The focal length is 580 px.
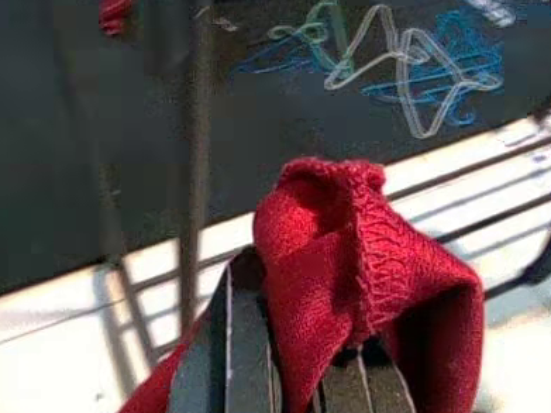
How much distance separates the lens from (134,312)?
80.9 centimetres

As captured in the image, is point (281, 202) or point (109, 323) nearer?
point (281, 202)

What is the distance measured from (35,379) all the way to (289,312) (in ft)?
2.84

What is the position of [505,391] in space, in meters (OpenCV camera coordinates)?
(0.346, 0.279, 0.907)

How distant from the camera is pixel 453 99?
4.419 feet

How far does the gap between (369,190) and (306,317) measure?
2.2cm

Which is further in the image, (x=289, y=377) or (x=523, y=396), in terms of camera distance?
(x=523, y=396)

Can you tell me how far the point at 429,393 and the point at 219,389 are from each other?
0.04 metres

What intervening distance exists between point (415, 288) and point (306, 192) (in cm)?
2.4

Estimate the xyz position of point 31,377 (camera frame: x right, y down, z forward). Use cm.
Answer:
(-35.7, 25.0, 83.2)

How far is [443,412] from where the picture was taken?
8.9cm

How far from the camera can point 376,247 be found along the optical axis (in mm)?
76

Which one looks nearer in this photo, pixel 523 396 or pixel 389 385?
pixel 389 385

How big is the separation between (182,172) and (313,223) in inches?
9.95

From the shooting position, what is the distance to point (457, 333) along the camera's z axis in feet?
0.28

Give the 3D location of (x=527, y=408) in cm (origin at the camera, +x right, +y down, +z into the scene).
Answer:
(37.3, 29.8, 89.3)

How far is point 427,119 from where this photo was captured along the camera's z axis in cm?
129.5

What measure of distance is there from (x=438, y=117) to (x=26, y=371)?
97.2 centimetres

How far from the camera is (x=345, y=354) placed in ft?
0.25

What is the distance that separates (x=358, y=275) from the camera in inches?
2.95

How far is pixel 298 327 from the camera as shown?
0.242ft
